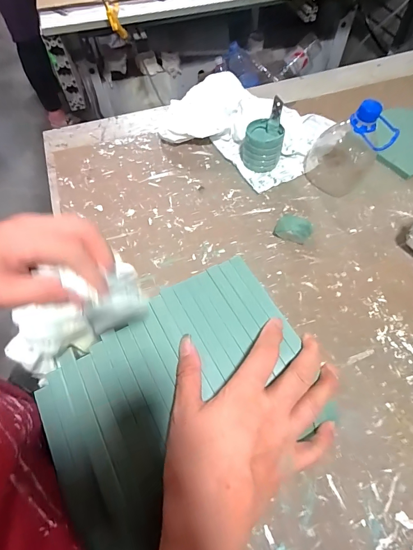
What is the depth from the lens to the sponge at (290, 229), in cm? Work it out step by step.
Edge pixels: (276, 223), (311, 233)
True size parallel to the image plane ≈ 5.8 cm
Size in the image = √((311 − 276)² + (233 − 223)²) = 36 px
Focal length ≈ 320 px
Distance from the camera = focal length × true size ÷ size in the image = 320 × 5.8 ÷ 36 = 51.6 cm
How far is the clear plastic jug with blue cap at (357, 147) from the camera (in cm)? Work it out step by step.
Edge pixels: (382, 106), (310, 183)
True size parallel to the image plane ≈ 17.0 cm
Size in the image = √((382 − 310)² + (183 − 106)²) = 105 px
Distance from the camera = focal length × true size ÷ size in the image = 320 × 17.0 ÷ 105 = 51.8 cm
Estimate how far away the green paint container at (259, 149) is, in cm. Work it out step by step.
Edge pixels: (262, 119), (262, 173)
True size parallel to the image plane ≈ 9.5 cm
Size in the image = 173 − 119 = 54 px
Distance from the camera = focal length × true size ÷ size in the image = 320 × 9.5 ÷ 54 = 56.3 cm
